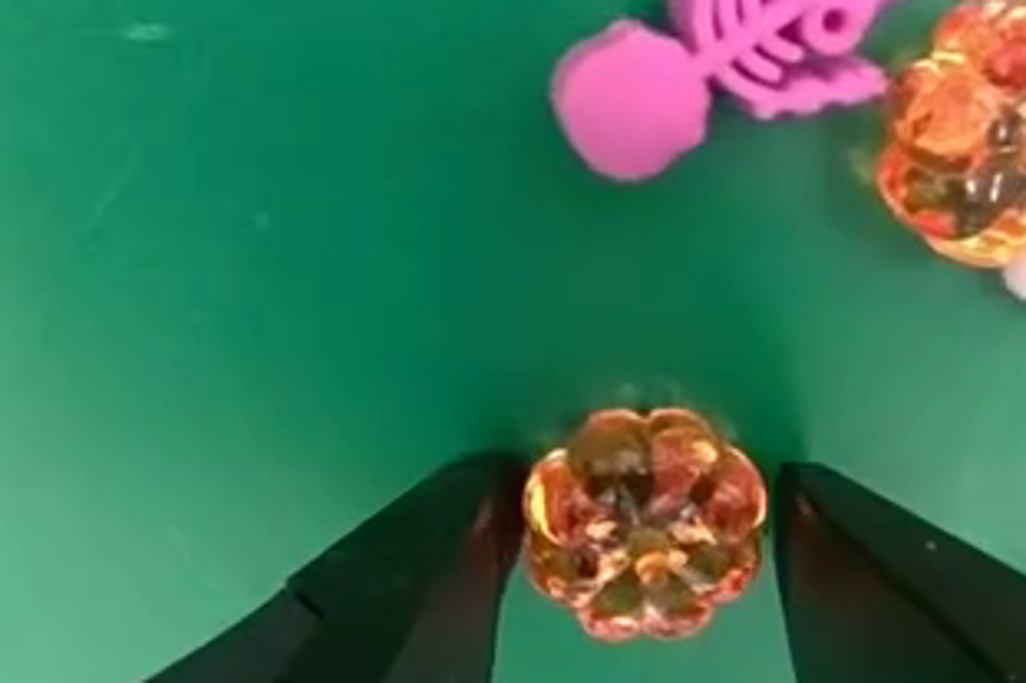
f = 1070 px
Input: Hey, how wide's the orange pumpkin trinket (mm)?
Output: 20 millimetres
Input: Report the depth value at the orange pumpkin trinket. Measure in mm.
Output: 93 millimetres
